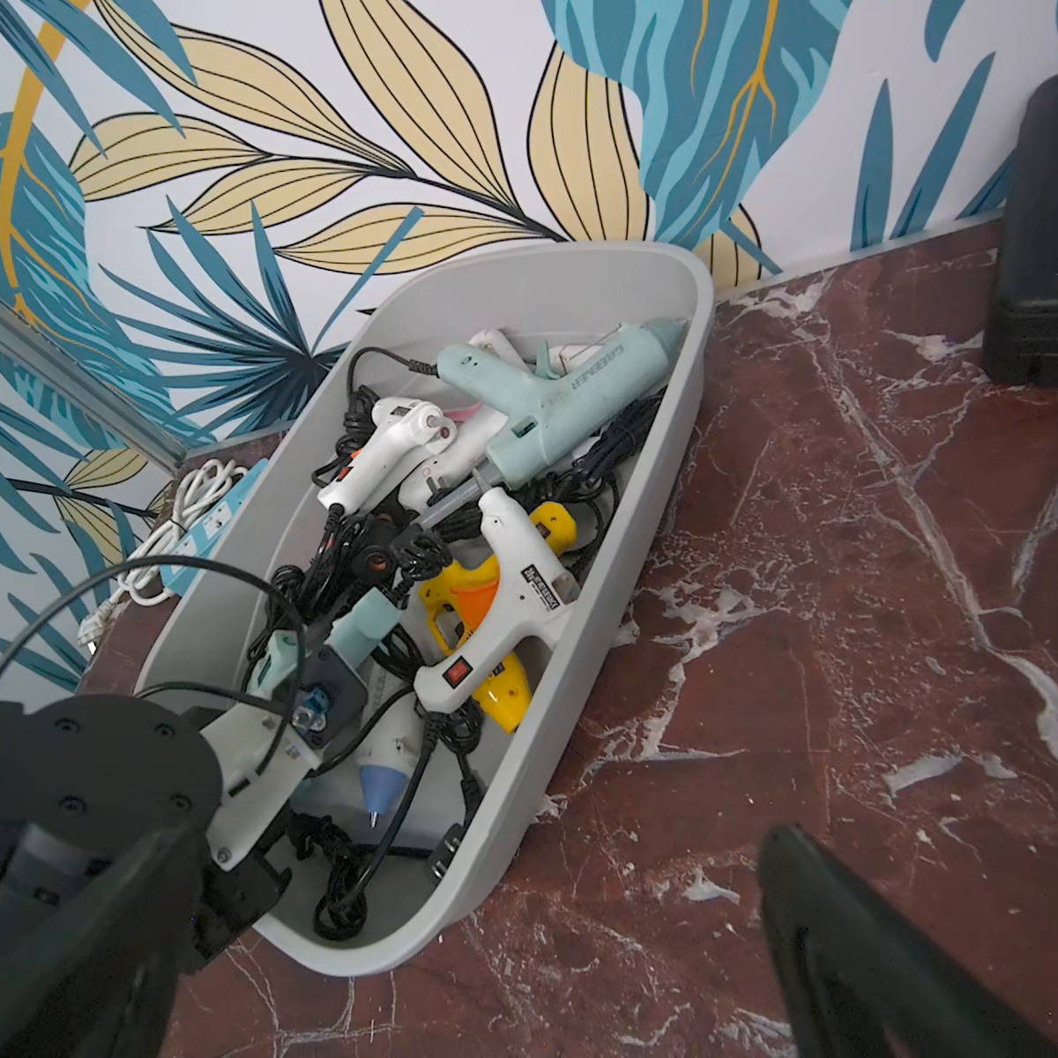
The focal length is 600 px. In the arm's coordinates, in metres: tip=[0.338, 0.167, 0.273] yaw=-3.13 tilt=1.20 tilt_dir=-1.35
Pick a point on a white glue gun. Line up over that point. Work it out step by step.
White glue gun: at (413, 428)
Going straight down, the gripper lands at: (735, 984)
Offset right in the image: about -0.140 m
Offset up in the image: about 0.323 m
Image right, in the arm's axes = (cos(yaw), sin(yaw)) = (cos(-3.13), sin(-3.13)) = (-1.000, -0.012)
Image up, in the arm's axes = (-sin(yaw), cos(yaw)) = (0.012, -1.000)
Move = offset right * image right + offset up * image up = -0.140 * (-1.000, -0.012) + 0.323 * (0.012, -1.000) = (0.144, -0.321) m
Goal = tip + move = (0.338, 0.167) + (0.144, -0.321) = (0.482, -0.154) m
Distance to move = sqrt(0.144^2 + (-0.321)^2) = 0.352 m
Lined up before the move (within 0.02 m)? 0.352 >= 0.02, so no
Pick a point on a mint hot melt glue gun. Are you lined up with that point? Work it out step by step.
Mint hot melt glue gun: at (554, 409)
Going straight down, the gripper lands at: (735, 984)
Offset right in the image: about -0.030 m
Offset up in the image: about 0.294 m
Image right, in the arm's axes = (cos(yaw), sin(yaw)) = (cos(-3.13), sin(-3.13)) = (-1.000, -0.012)
Image up, in the arm's axes = (-sin(yaw), cos(yaw)) = (0.012, -1.000)
Move = offset right * image right + offset up * image up = -0.030 * (-1.000, -0.012) + 0.294 * (0.012, -1.000) = (0.034, -0.294) m
Goal = tip + move = (0.338, 0.167) + (0.034, -0.294) = (0.372, -0.127) m
Distance to move = sqrt(0.034^2 + (-0.294)^2) = 0.296 m
Lined up (within 0.02 m)? 0.296 >= 0.02, so no
